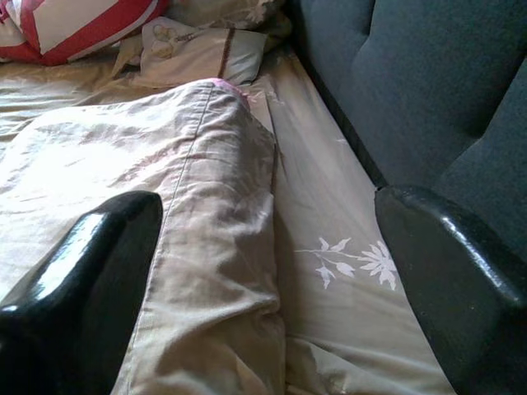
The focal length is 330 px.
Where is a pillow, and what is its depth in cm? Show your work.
Position in the image: (182, 53)
Opposite edges: (143, 50), (259, 68)
Size in pixels = √((259 - 143)² + (68 - 50)²) = 117 px
Real size ≈ 27.5 cm
Distance = focal length · real size / size in pixels = 330 · 27.5 / 117 = 77.6 cm
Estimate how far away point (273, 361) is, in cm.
27.4
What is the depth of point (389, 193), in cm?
9.6
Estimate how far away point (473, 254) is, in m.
0.064
